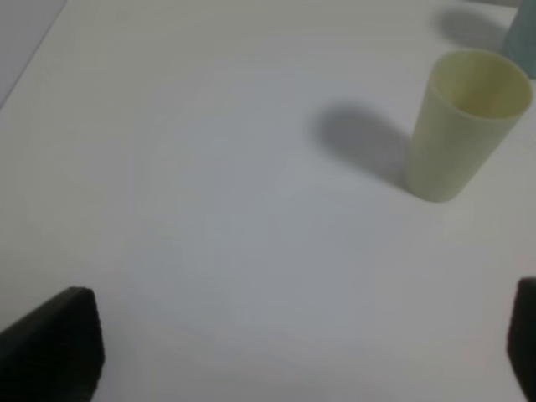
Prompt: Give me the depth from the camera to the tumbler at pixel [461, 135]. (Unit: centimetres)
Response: 31.6 cm

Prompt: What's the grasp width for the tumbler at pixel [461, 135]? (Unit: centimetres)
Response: 5.6 cm

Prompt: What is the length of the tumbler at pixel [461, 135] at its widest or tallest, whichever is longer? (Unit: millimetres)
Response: 115 mm

